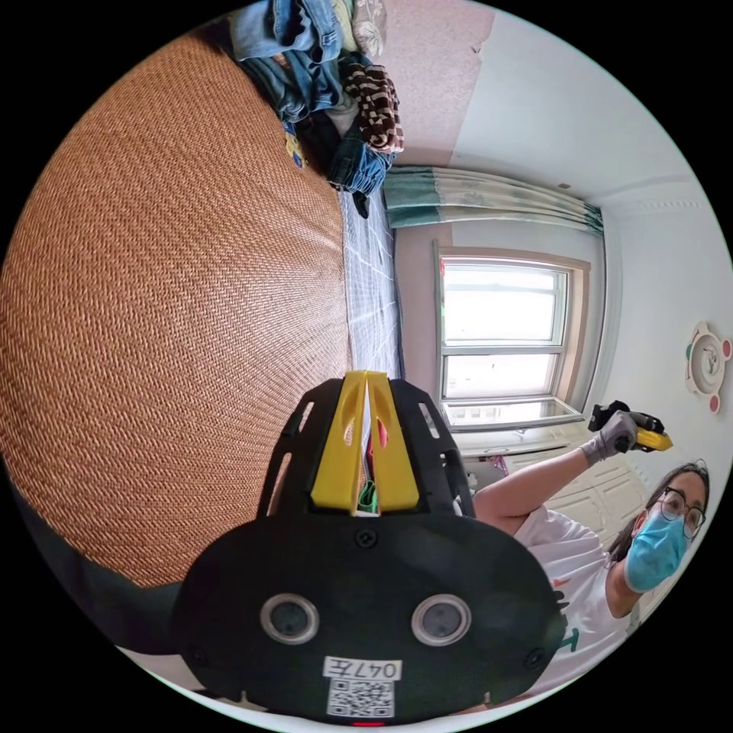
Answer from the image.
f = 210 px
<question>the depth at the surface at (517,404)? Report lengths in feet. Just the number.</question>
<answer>13.5</answer>
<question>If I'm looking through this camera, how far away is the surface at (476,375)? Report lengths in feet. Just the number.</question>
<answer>14.3</answer>
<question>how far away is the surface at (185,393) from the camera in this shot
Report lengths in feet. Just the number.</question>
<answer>0.7</answer>
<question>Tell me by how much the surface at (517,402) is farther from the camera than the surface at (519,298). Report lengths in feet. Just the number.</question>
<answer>2.1</answer>
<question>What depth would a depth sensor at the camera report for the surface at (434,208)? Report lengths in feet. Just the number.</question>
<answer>8.2</answer>
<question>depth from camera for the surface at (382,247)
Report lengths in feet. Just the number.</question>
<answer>7.2</answer>
